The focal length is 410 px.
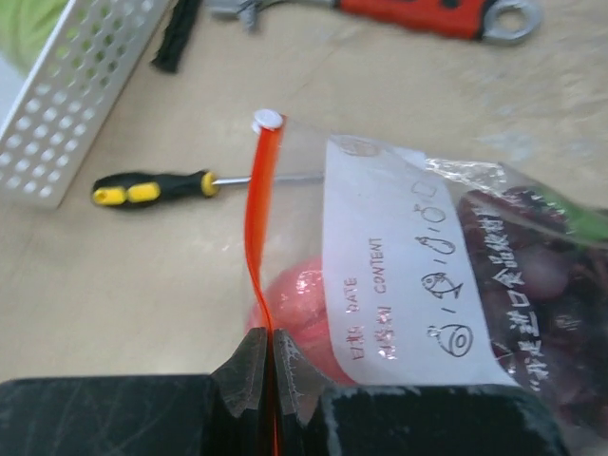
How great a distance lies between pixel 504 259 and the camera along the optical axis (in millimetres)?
157

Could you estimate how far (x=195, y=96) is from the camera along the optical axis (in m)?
0.34

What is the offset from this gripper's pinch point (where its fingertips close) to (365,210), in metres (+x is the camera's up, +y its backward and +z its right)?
(0.045, -0.027, 0.037)

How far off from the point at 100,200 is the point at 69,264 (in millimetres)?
74

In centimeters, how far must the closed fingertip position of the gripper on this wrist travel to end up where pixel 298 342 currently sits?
1.6

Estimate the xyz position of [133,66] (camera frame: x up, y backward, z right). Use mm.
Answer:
(143, -354, -150)

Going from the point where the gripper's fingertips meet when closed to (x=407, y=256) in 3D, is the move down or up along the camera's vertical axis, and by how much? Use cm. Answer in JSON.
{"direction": "up", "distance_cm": 2.7}

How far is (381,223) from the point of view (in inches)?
6.59

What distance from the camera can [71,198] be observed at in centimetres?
35.1

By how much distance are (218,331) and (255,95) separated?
18.2cm

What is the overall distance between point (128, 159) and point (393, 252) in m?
0.27

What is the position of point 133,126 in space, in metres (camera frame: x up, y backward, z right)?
(0.087, -0.347, -0.148)

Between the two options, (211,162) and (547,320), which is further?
(211,162)

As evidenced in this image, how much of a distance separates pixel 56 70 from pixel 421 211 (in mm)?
280

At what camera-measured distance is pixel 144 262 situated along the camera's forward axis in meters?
0.32

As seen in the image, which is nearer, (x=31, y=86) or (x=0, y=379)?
(x=31, y=86)

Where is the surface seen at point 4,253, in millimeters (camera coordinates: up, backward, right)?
(-23, -362, -278)

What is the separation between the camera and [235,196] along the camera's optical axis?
311 mm

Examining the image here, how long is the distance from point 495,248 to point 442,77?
0.556 feet

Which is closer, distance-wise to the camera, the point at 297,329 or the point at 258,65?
the point at 297,329

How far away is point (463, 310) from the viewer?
145 mm

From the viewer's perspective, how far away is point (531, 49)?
27.6 cm

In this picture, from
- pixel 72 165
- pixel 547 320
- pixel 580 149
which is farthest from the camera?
pixel 72 165

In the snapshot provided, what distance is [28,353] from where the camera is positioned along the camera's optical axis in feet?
1.10

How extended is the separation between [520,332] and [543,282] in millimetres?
23

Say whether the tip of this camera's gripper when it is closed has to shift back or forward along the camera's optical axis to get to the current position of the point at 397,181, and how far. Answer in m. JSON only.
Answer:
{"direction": "forward", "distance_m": 0.040}

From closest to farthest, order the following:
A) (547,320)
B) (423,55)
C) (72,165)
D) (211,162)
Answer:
(547,320), (423,55), (211,162), (72,165)
